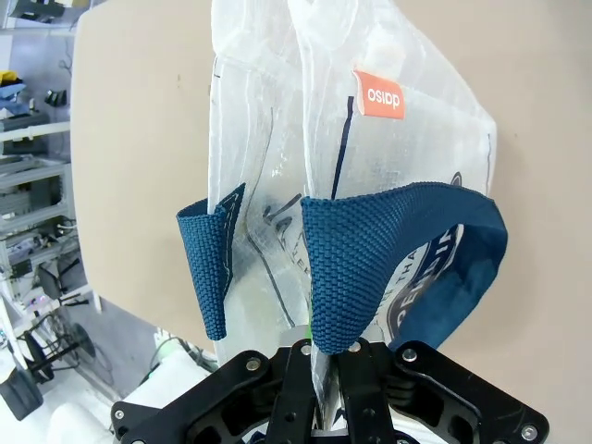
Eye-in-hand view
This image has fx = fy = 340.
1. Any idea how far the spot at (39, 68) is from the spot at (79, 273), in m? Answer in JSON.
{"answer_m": 1.81}
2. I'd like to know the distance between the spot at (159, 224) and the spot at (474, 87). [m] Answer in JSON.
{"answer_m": 0.45}
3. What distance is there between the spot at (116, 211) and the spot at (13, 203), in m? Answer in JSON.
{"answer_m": 2.20}
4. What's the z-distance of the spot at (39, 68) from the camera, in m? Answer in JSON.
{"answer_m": 2.00}
